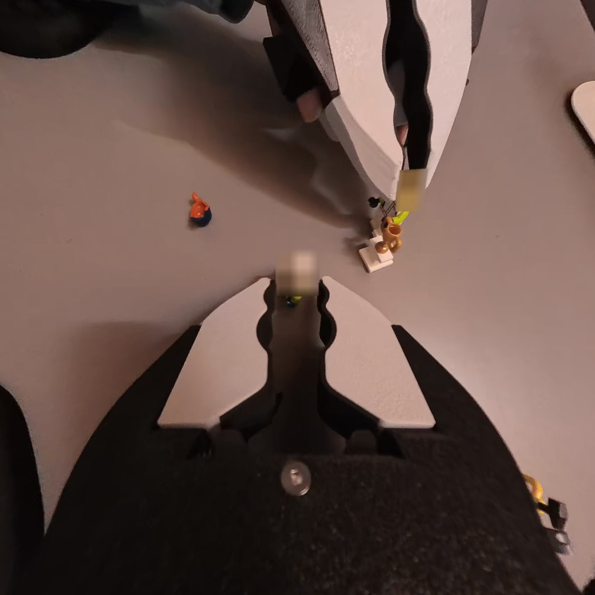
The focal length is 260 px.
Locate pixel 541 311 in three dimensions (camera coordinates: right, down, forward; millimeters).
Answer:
(150, 8, 159)

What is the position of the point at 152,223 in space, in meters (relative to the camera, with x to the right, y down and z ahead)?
(-0.093, -0.047, 0.163)

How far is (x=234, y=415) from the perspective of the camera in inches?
2.57

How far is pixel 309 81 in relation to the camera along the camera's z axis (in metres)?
0.119

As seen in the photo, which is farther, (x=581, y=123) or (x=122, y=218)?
(x=581, y=123)

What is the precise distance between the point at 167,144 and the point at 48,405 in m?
0.175

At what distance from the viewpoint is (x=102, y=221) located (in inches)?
6.38

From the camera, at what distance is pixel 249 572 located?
0.128ft

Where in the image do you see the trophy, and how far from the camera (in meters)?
[393,233], 0.140 meters

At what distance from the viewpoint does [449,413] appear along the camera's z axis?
0.065 metres

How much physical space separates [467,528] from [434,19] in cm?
16.6

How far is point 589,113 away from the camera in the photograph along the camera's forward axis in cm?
20.1

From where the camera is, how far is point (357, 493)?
4.7 centimetres

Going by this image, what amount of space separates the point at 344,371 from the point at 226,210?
0.136 metres

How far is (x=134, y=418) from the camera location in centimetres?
6.4

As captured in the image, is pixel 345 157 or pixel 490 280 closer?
pixel 490 280

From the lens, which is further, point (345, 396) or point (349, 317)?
point (349, 317)

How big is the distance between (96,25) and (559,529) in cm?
41.7
